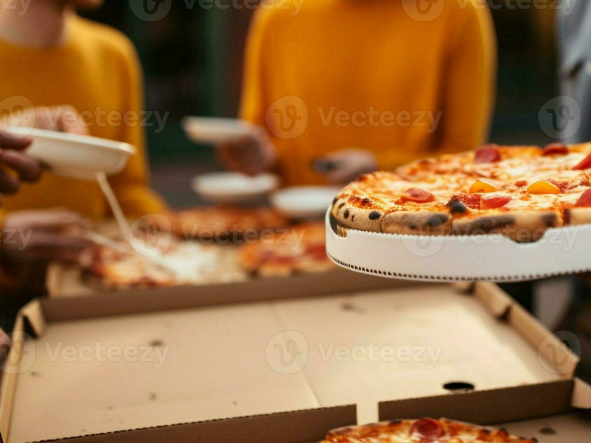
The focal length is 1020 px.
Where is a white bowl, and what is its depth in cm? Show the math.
Position in the image: (78, 153)
Opposite edges: (16, 131), (126, 162)
Apparent size = √((126 − 16)² + (162 − 131)²) = 114 px
True size ≈ 12.5 cm
Depth = focal length × true size ÷ apparent size = 1020 × 12.5 ÷ 114 = 111.8 cm
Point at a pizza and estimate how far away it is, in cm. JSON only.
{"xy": [536, 186], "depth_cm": 85.7}
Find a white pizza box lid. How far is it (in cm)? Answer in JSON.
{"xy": [524, 257], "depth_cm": 74.7}
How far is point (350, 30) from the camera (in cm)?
156.7
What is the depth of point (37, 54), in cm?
138.6
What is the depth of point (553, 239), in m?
0.75
